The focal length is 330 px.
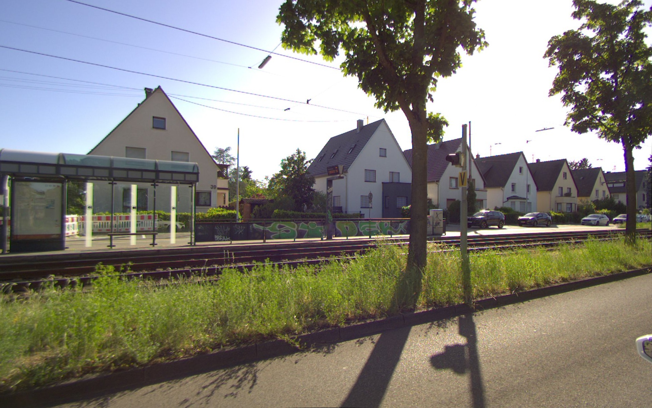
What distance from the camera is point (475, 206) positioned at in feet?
130

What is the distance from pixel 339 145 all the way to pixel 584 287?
36.8 m

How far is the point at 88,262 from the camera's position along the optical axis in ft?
30.5

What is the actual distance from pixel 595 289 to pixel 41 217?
48.8 feet

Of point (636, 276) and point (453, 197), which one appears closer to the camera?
point (636, 276)

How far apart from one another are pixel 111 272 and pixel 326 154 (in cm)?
3611

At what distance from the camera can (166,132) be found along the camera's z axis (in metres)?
27.3

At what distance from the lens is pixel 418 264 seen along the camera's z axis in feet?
20.5

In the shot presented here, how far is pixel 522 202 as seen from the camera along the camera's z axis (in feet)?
167

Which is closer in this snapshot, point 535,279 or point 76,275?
point 535,279

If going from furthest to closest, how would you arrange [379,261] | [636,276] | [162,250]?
[162,250]
[636,276]
[379,261]

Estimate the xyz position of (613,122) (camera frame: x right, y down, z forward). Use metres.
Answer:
(9.46, -2.66, 11.10)

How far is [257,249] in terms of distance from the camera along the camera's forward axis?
40.5 ft

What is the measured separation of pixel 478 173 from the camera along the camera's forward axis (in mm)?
47394

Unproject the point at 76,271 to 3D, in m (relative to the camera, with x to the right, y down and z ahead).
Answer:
(-6.04, 1.50, 8.02)

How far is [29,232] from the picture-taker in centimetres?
1048

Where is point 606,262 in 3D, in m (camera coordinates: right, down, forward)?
(6.76, 1.30, 8.14)

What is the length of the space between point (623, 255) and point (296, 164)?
27.8m

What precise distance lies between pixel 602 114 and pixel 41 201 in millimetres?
18936

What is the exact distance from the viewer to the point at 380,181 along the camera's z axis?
38.1m

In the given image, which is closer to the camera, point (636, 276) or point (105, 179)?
point (636, 276)

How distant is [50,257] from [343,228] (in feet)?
36.6

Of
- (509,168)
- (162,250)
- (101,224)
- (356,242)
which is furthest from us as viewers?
(509,168)
